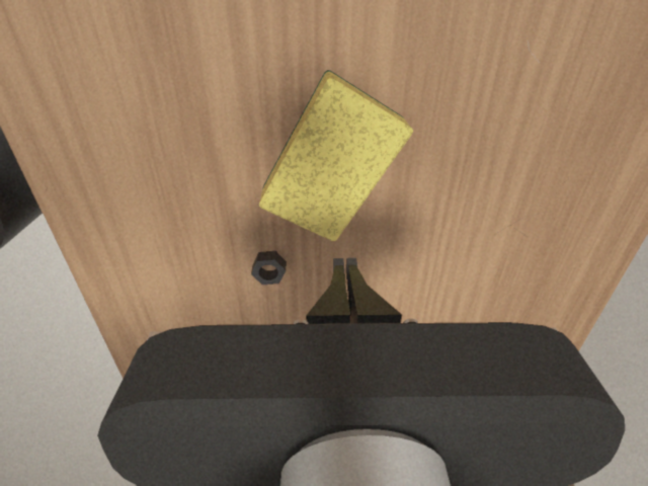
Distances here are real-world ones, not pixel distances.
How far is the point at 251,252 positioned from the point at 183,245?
0.056m

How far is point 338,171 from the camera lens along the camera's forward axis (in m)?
0.244

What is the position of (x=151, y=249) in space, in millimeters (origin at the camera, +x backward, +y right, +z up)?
(-308, -144, -5)

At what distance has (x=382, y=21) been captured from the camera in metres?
0.224

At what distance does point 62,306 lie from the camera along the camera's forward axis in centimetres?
152.1

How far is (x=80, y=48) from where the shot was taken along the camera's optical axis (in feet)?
0.735

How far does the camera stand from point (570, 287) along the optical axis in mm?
355

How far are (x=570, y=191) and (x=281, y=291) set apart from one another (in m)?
0.255

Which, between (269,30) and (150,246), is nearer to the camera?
(269,30)

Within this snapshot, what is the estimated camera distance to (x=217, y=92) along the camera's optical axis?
9.53 inches

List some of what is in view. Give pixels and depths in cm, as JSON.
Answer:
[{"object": "nut", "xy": [265, 273], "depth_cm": 32.1}, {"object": "sponge", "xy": [333, 157], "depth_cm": 23.9}]

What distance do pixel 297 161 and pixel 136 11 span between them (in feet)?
0.411

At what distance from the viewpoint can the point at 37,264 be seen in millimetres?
1401

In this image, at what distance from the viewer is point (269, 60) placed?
0.233 m

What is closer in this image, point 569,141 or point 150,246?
point 569,141

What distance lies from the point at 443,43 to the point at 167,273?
27.6 cm

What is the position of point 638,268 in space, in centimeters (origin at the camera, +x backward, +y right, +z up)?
(-59.3, 50.4, -4.1)

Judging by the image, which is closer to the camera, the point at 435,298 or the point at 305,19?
the point at 305,19
